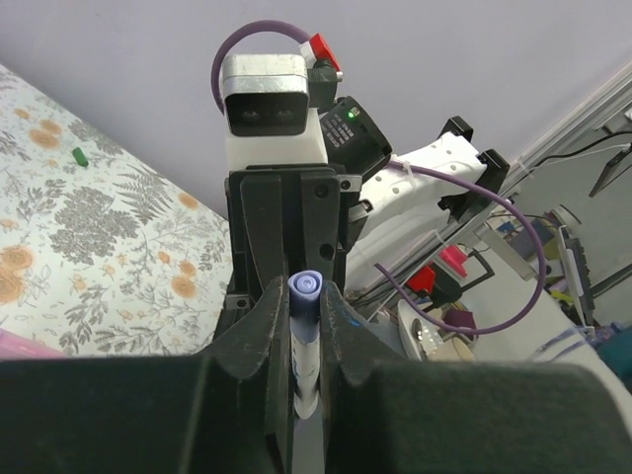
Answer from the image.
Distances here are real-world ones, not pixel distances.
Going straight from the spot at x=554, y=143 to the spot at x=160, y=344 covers 0.73 m.
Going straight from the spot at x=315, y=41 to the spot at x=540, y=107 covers 0.64 m.
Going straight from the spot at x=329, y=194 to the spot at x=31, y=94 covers 0.65 m.
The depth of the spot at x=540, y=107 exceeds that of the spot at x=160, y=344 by 0.22 m.
